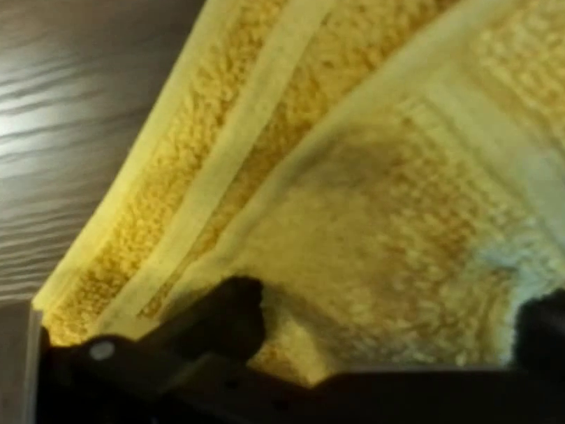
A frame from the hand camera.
- Euclidean distance the surface at [256, 119] to the surface at [490, 110]: 1.9 inches
- range to the surface at [530, 136]: 4.2 inches
- measured depth of the surface at [256, 119]: 4.5 inches
- farther from camera (the surface at [110, 244] vs the surface at [291, 403]): the surface at [110, 244]
- the surface at [494, 21] camera distance: 3.8 inches
